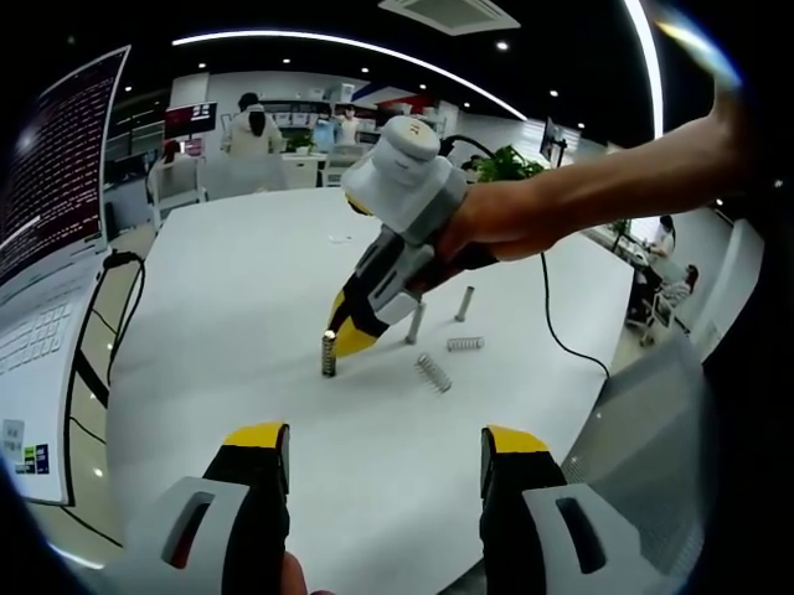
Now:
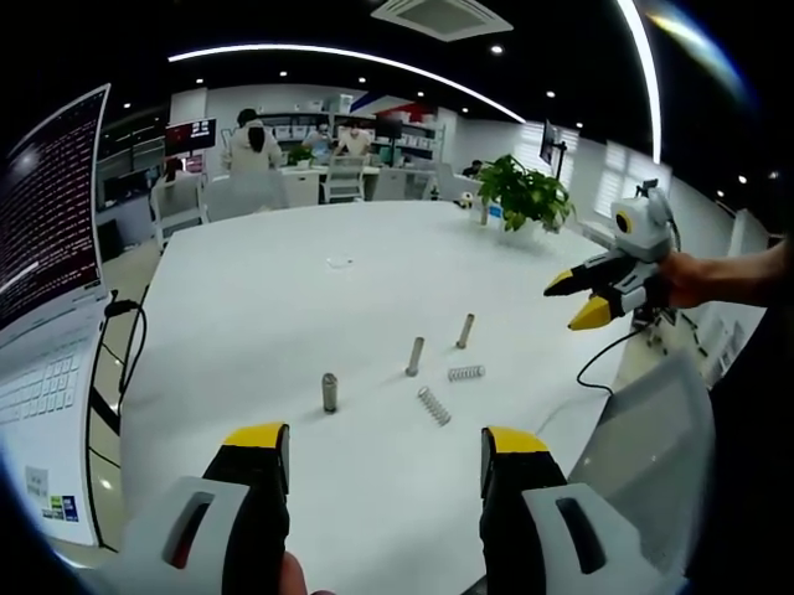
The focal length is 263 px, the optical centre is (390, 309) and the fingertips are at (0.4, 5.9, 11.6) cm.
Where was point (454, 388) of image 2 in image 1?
[453, 358]
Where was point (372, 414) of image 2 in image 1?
[371, 379]
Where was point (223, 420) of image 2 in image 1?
[218, 387]
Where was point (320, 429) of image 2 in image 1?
[318, 393]
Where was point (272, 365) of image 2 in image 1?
[269, 330]
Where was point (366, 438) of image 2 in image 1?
[365, 403]
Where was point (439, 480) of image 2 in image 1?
[440, 450]
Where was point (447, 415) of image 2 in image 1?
[448, 382]
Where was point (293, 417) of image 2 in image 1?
[290, 381]
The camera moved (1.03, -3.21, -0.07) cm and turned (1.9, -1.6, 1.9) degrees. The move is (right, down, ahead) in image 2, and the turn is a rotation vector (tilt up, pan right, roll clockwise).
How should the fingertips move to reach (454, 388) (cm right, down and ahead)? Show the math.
Match in image 1: (453, 358)
Lens distortion: too large to triangulate
Depth by eye ≈ 32.6 cm
Right of the camera ≈ 8.4 cm
Down from the camera ≈ 10.4 cm
Offset = (right, down, depth) - fingertips = (8.4, 10.4, 32.6) - (0.4, 5.9, 11.6) = (8.0, 4.5, 21.0) cm
If I closed now, would that point be between the fingertips? no
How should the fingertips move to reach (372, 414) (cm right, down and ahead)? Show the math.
Match in image 1: (371, 379)
Lens distortion: too large to triangulate
Depth by eye ≈ 28.1 cm
Right of the camera ≈ -2.0 cm
Down from the camera ≈ 12.0 cm
Offset = (right, down, depth) - fingertips = (-2.0, 12.0, 28.1) - (0.4, 5.9, 11.6) = (-2.4, 6.1, 16.5) cm
If I closed now, would that point be between the fingertips? no
